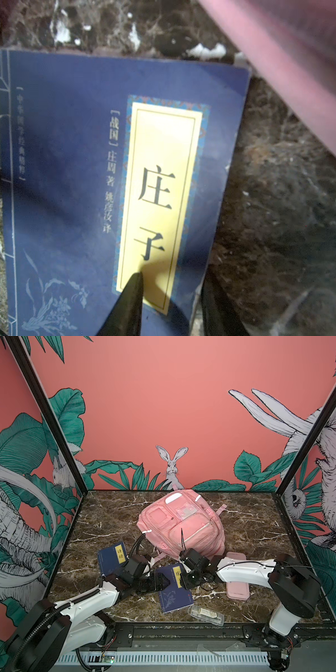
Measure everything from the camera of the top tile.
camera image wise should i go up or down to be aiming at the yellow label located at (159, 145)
Up.

